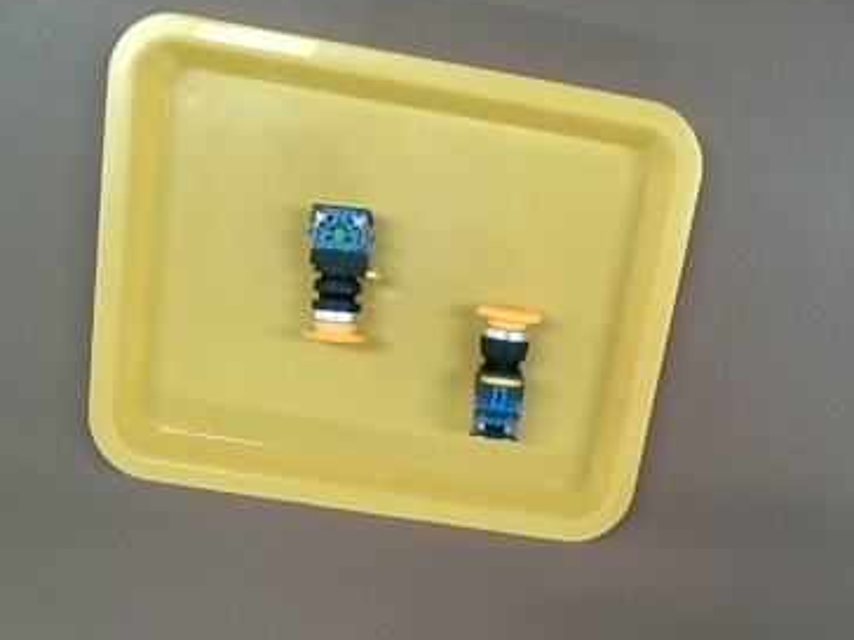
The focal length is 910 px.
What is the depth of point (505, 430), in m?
0.55
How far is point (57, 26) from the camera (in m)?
0.51
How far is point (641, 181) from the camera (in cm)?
54.0
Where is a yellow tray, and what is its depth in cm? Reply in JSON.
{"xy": [517, 191], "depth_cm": 54.2}
